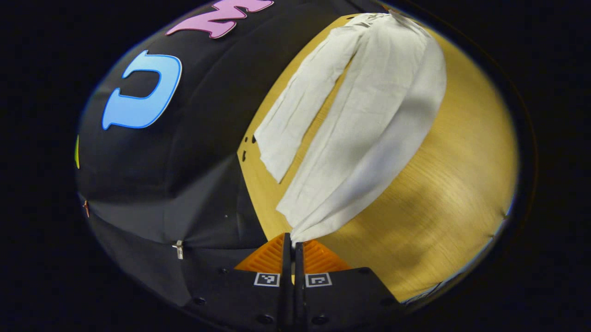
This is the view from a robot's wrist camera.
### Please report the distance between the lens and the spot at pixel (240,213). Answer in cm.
About 62 centimeters

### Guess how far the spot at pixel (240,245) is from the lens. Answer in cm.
About 54 centimeters

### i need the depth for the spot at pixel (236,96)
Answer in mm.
About 448 millimeters

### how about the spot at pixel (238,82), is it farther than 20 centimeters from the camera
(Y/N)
Y

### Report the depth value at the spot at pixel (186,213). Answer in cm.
About 48 centimeters

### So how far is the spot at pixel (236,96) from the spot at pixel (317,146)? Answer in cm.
About 42 centimeters

